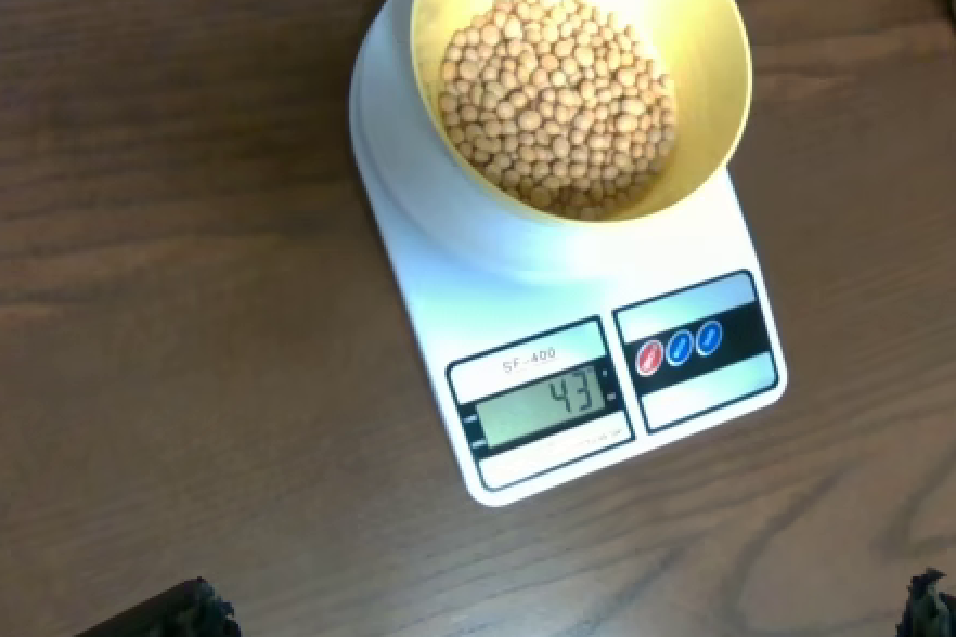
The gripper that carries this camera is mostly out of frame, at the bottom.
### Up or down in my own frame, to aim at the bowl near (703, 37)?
up

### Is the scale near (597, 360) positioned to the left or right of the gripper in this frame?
right

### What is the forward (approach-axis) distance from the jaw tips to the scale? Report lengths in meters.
0.198 meters

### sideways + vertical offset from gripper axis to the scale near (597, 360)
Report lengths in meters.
right 0.011 meters, then down 0.049 meters

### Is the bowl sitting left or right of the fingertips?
right

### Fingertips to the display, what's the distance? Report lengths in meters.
0.198 meters

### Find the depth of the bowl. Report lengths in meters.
0.263 meters

